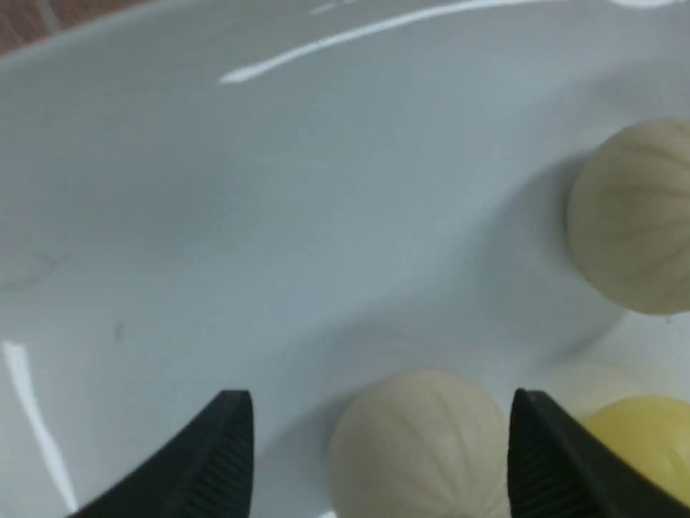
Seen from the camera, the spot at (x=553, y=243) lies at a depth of 19.1 cm.
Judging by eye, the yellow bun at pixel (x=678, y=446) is 17.2 cm from the camera.
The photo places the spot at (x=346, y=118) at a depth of 17.0 cm.
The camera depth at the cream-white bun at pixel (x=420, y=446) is 16.5 cm.
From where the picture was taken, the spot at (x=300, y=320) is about 17.6 cm away.
